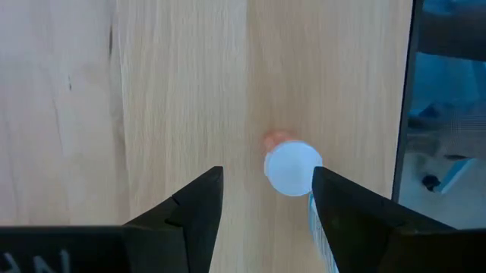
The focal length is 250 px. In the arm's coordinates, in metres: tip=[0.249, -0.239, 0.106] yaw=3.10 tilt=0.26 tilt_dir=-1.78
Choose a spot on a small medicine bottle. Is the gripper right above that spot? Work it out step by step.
Small medicine bottle: pixel (292, 168)
Going straight down, the gripper lands at: (265, 177)
Error right in the image ~ 0.013 m
Error up in the image ~ 0.004 m
Image right, in the arm's axes = (cos(yaw), sin(yaw)) = (cos(3.10), sin(3.10)) = (-0.999, 0.042)
Image up, in the arm's axes = (-sin(yaw), cos(yaw)) = (-0.042, -0.999)
Move = error right * image right + error up * image up = 0.013 * (-0.999, 0.042) + 0.004 * (-0.042, -0.999) = (-0.013, -0.003) m
Target = tip + move = (0.249, -0.239) + (-0.013, -0.003) = (0.236, -0.242) m
Length of the move = sqrt((-0.013)**2 + (-0.003)**2) = 0.013 m
Lined up (within 0.02 m)? 0.013 < 0.02, so yes
